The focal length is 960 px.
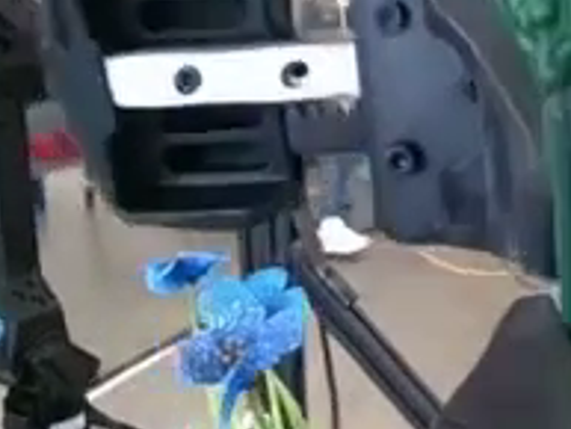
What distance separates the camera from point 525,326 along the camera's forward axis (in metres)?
0.09

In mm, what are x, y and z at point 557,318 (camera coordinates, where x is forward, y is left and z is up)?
(93, -27, -10)

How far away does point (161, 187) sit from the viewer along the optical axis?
20.5 centimetres

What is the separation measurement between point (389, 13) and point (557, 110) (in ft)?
0.23

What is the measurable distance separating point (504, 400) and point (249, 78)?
12.2cm

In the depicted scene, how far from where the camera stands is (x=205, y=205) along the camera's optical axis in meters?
0.20

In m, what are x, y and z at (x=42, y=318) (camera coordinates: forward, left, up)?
(0.858, 0.194, -0.085)

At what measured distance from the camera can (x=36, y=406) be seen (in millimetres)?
876

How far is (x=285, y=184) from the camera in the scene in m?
0.20

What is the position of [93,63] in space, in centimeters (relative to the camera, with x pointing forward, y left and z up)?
(19.4, 3.5, 2.9)

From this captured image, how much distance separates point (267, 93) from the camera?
0.19m

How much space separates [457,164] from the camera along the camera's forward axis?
160 millimetres

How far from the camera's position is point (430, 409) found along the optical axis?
0.71 meters

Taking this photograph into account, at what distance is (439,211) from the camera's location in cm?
16.3
